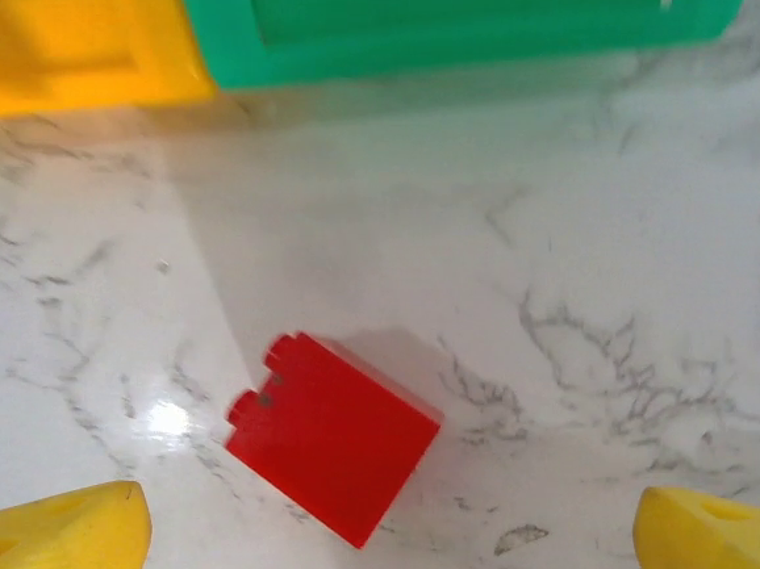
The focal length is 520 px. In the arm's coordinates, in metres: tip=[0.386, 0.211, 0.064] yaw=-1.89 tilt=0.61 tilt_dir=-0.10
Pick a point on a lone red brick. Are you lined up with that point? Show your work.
Lone red brick: pixel (330, 436)
Spot straight below the gripper: (404, 496)
Offset right in the picture ≈ -0.015 m
Offset up in the picture ≈ 0.012 m
Picture right, in the arm's axes = (cos(yaw), sin(yaw)) = (cos(-1.89), sin(-1.89)) = (-0.314, -0.949)
Picture up, in the arm's axes = (-sin(yaw), cos(yaw)) = (0.949, -0.314)
Move = offset right × picture right + offset up × picture up = -0.015 × (-0.314, -0.949) + 0.012 × (0.949, -0.314) = (0.016, 0.010) m
New position = tip + move = (0.386, 0.211) + (0.016, 0.010) = (0.402, 0.221) m
Distance to move = √(0.016² + 0.010²) = 0.019 m
Lined up (within 0.02 m)? 0.019 < 0.02, so yes
